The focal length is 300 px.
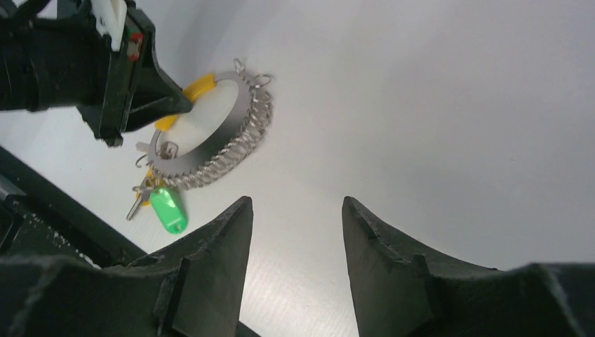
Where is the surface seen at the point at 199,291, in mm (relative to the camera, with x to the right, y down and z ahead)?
(-23, 28, 69)

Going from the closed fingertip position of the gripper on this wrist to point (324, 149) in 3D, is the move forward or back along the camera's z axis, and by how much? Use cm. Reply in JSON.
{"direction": "forward", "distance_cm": 12.2}

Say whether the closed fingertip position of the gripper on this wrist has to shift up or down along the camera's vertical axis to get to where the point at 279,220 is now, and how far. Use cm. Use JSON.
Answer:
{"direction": "down", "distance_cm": 2.9}

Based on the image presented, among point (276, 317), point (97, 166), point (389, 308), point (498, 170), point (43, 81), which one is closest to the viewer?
point (389, 308)

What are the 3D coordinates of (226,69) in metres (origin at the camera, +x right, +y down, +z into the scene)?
(-0.076, -0.102, 0.311)

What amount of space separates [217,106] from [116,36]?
0.414ft

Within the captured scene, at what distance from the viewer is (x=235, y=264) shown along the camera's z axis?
0.106 meters

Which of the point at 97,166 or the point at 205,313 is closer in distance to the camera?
the point at 205,313

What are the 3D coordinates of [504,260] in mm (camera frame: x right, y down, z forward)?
(153, 68, 224)

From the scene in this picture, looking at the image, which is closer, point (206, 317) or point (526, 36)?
point (206, 317)

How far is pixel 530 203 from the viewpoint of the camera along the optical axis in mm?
226

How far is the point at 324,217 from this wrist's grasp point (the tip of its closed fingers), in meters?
0.118

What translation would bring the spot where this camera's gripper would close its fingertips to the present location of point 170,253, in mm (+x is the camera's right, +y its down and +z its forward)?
(-33, 5, -70)

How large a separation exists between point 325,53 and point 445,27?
0.108 meters

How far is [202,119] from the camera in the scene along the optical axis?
1.012 feet

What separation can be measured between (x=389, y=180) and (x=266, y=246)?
0.122 meters

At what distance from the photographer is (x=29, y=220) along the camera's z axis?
0.342 meters

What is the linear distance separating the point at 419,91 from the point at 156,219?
0.278 metres

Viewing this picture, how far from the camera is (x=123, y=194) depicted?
31.9 cm

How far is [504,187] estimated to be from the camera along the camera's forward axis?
0.760ft

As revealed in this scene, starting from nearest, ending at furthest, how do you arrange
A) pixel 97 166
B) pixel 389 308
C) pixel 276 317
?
pixel 389 308 < pixel 276 317 < pixel 97 166

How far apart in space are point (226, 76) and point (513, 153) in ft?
0.879

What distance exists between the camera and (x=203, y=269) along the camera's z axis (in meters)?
0.072

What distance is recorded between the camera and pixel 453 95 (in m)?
0.252

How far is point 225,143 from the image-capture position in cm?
29.5

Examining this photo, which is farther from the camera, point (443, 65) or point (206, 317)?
point (443, 65)

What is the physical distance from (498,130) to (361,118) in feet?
0.357
